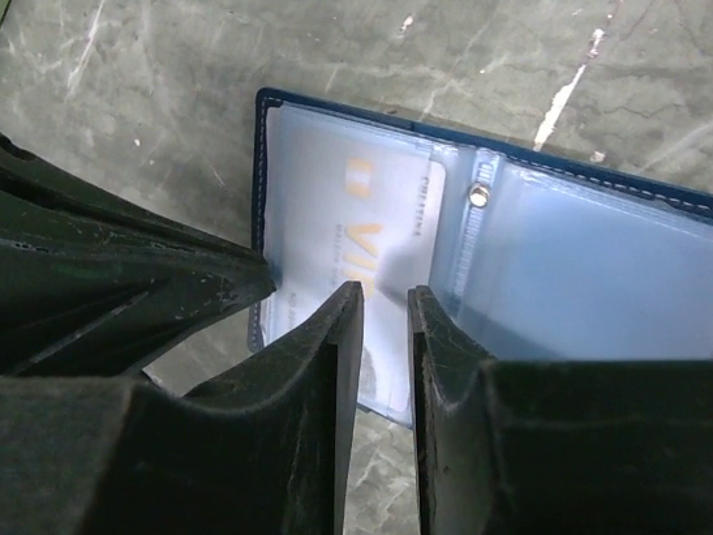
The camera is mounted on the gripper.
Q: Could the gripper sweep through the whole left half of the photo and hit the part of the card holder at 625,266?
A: No
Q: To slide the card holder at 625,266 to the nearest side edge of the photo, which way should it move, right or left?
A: Right
